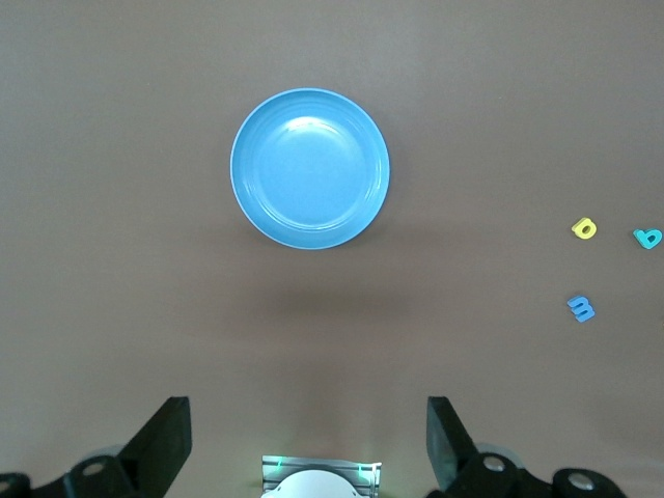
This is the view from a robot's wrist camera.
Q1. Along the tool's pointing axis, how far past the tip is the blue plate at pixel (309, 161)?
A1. Moving straight along its axis, the tool tip reaches the level of the blue plate after 36.1 centimetres.

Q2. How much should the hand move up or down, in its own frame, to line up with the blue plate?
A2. The vertical component of the blue plate's offset from the gripper axis, in the wrist image, is 14.8 centimetres up.

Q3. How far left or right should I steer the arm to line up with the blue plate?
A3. The horizontal offset in the image from the tool tip to the blue plate is 2.3 centimetres left.

